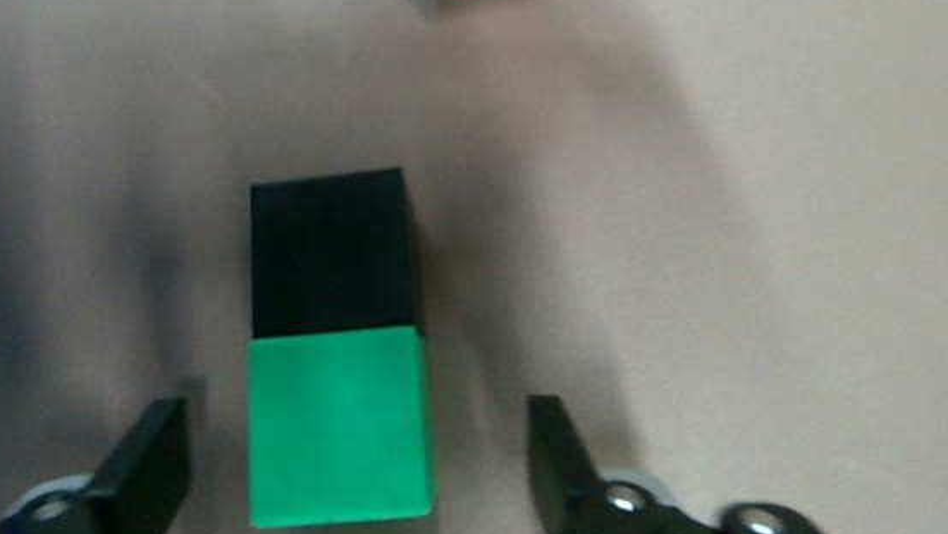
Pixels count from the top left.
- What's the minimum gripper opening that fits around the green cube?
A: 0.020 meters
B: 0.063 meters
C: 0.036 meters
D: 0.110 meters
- C
